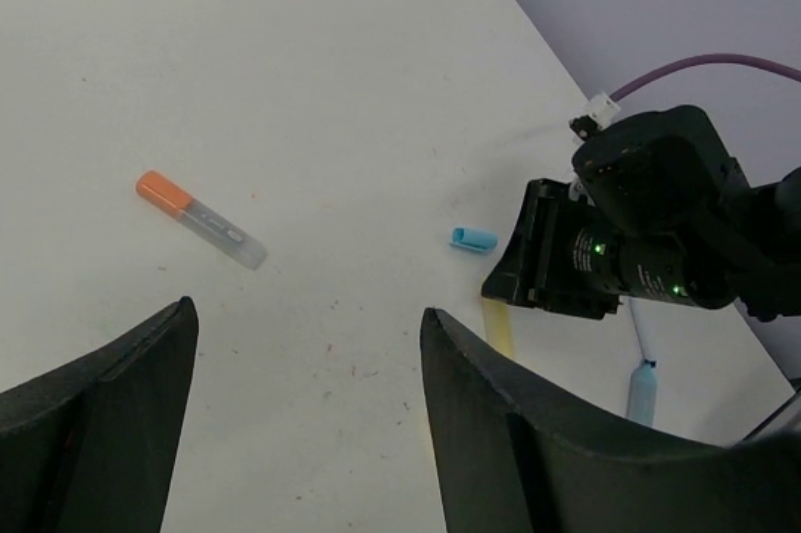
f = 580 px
Would it be a mistake to describe the light blue cap at x=473, y=239 as being to the right of the orange cap at x=152, y=187 in this photo?
Answer: no
From the camera's view, is it untrue that the orange cap at x=152, y=187 is not to the left of the light blue cap at x=473, y=239?
Answer: yes
